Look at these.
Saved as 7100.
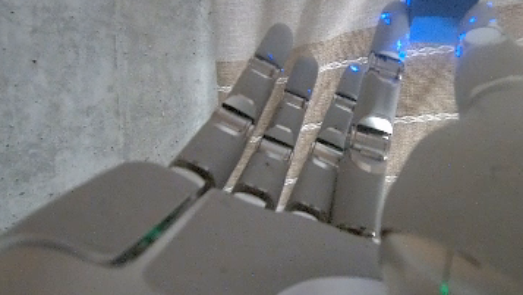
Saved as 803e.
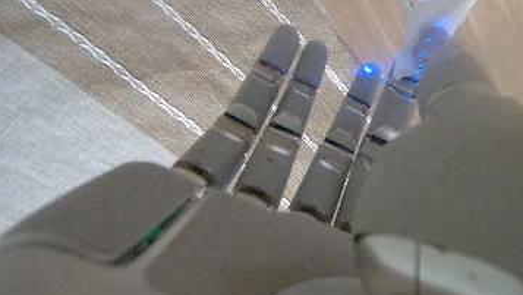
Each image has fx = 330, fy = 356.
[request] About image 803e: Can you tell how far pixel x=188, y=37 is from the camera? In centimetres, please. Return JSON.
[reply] {"estimate_cm": 51.2}
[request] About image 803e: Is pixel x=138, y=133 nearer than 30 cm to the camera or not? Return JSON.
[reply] {"estimate": false}
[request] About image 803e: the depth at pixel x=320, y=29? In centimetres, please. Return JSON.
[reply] {"estimate_cm": 52.6}
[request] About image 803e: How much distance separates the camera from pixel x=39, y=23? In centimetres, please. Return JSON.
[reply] {"estimate_cm": 49.4}
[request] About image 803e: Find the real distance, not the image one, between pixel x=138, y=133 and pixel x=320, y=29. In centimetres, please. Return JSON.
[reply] {"estimate_cm": 31.9}
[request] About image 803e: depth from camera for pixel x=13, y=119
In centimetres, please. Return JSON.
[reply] {"estimate_cm": 52.8}
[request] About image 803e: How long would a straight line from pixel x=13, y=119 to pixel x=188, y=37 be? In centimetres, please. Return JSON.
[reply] {"estimate_cm": 25.1}
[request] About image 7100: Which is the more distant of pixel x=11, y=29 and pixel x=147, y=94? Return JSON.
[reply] {"estimate": "pixel x=147, y=94"}
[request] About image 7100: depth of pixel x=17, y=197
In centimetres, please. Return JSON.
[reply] {"estimate_cm": 52.2}
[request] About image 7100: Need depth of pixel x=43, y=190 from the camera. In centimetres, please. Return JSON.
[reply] {"estimate_cm": 54.7}
